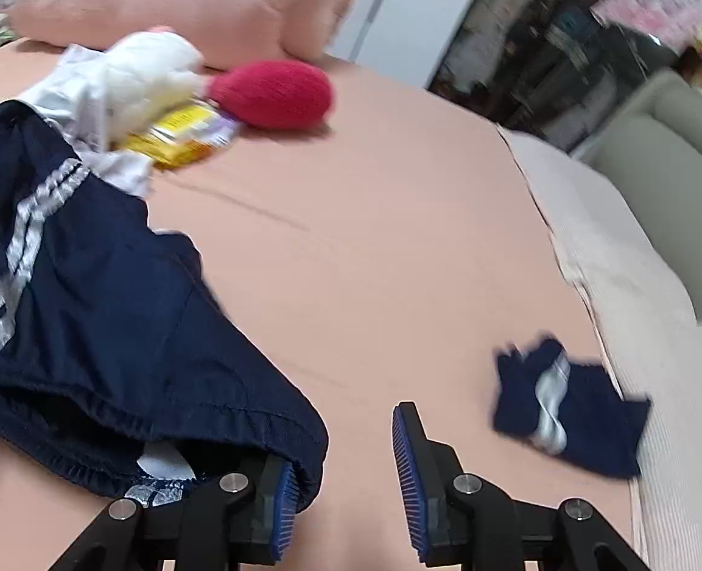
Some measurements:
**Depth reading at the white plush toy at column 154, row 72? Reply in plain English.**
Approximately 356 mm.

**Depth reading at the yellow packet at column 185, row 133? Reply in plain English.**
Approximately 399 mm.

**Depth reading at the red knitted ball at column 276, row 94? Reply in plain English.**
Approximately 450 mm.

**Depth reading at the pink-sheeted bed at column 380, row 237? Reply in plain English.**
Approximately 431 mm.

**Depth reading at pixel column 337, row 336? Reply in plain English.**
Approximately 315 mm.

